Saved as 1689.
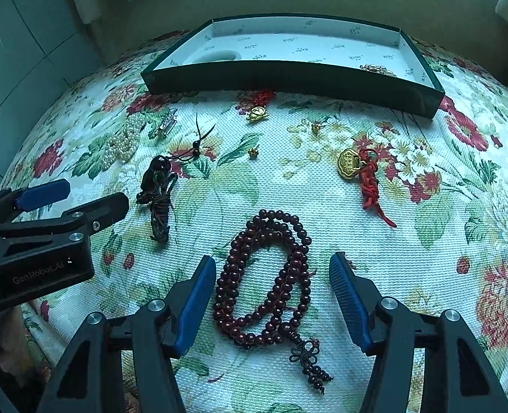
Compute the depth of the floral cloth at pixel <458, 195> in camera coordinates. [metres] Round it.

0.12 meters

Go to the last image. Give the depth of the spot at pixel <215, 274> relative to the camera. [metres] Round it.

0.12 meters

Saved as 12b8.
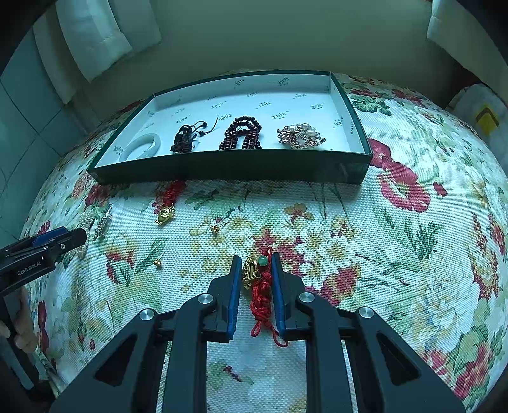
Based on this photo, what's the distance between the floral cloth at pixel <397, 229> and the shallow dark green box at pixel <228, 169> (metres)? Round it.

0.15 meters

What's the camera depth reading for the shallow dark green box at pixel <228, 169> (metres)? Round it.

0.16 meters

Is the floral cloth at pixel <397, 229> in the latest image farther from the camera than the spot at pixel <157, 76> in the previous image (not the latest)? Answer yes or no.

no

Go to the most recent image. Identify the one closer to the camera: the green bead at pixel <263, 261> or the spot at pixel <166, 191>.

the green bead at pixel <263, 261>

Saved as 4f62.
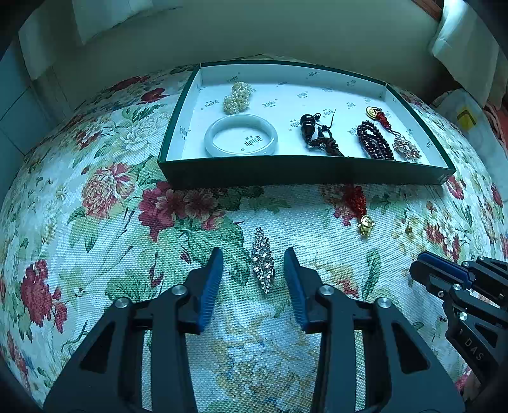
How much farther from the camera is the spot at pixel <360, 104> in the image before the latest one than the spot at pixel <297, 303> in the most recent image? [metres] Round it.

0.15 meters

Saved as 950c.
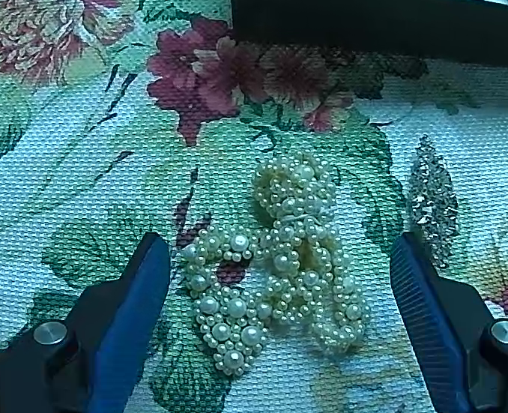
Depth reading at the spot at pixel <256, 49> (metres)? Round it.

0.16 meters

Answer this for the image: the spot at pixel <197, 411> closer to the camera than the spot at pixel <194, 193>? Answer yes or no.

yes

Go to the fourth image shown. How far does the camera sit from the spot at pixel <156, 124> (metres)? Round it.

0.15 meters

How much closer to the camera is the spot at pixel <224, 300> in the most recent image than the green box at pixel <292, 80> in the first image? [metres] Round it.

0.06 meters

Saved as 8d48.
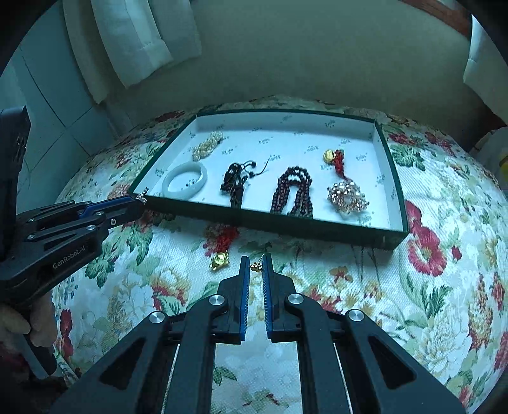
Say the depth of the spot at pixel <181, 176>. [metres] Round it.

0.27 meters

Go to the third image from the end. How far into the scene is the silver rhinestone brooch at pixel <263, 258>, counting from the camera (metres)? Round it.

0.12 meters

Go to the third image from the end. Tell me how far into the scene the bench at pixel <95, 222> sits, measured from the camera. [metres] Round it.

0.13 meters

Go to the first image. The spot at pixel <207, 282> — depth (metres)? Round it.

0.10 meters

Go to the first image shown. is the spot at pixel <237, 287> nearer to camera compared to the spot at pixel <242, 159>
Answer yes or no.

yes

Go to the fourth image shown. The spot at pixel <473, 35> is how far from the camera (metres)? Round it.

0.14 meters

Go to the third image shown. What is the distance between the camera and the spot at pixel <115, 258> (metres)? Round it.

0.12 meters

